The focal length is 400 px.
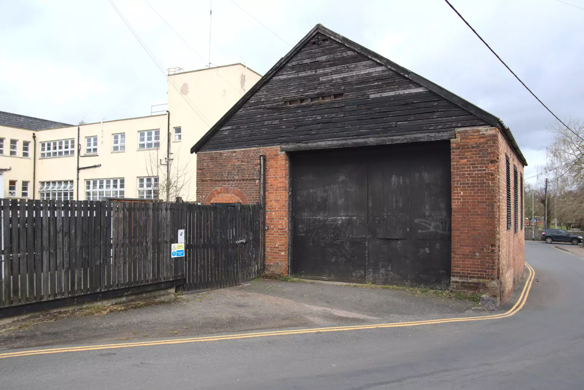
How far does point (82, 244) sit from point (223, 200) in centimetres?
569

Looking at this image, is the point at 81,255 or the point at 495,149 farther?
the point at 495,149

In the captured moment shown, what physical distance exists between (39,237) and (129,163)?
25.3m

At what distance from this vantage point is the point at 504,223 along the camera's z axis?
409 inches

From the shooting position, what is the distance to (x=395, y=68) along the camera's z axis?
1050 centimetres

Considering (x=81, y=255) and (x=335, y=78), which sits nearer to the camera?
(x=81, y=255)

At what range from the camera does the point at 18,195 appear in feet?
116

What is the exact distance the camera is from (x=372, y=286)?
10.9 metres

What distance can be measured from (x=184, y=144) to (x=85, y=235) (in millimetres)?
22117

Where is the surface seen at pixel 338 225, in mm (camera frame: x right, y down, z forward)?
(1351, 888, 11641)

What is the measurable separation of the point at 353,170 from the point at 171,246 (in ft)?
17.6

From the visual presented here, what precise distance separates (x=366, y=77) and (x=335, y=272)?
5499mm

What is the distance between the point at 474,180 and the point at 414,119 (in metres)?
2.10

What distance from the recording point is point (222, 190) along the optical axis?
1304cm

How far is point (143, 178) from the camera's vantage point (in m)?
30.5

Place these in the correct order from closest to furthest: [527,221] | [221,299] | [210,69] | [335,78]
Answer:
[221,299], [335,78], [210,69], [527,221]

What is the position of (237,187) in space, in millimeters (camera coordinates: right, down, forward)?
(-1735, -225, 12766)

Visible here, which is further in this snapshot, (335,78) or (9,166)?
(9,166)

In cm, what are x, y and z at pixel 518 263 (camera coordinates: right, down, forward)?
(834, 250, 1486)

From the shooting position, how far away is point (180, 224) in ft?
31.1

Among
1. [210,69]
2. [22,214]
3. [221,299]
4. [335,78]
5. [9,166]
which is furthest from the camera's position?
[9,166]

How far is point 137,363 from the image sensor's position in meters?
5.32

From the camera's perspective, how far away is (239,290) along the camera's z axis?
33.9 ft
